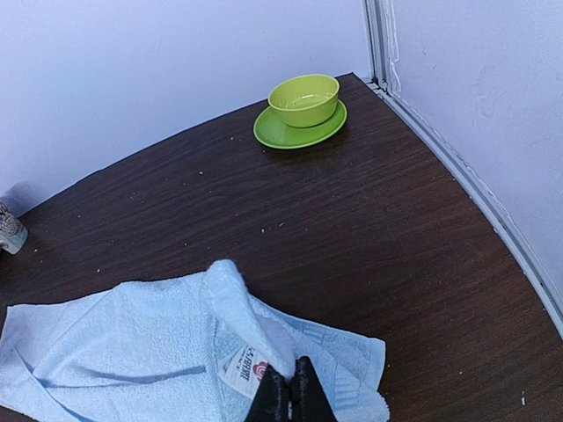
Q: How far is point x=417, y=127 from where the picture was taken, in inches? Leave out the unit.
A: 16.8
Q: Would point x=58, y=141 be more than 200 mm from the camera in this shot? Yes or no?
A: yes
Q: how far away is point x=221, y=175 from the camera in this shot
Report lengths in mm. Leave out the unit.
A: 443
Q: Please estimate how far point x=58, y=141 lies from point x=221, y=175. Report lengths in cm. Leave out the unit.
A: 40.9
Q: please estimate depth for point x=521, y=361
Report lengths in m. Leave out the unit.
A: 0.185
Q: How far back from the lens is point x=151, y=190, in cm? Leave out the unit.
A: 47.0
